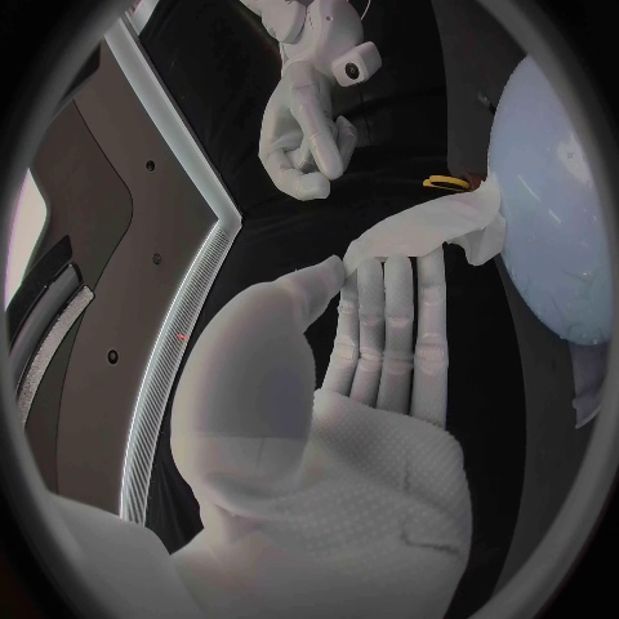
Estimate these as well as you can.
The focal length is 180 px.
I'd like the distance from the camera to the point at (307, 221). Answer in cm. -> 108.9 cm
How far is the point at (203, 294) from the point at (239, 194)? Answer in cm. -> 80.2 cm
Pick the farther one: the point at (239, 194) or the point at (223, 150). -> The point at (239, 194)
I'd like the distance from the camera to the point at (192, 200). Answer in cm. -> 110.7 cm
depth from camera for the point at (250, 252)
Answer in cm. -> 126.2 cm
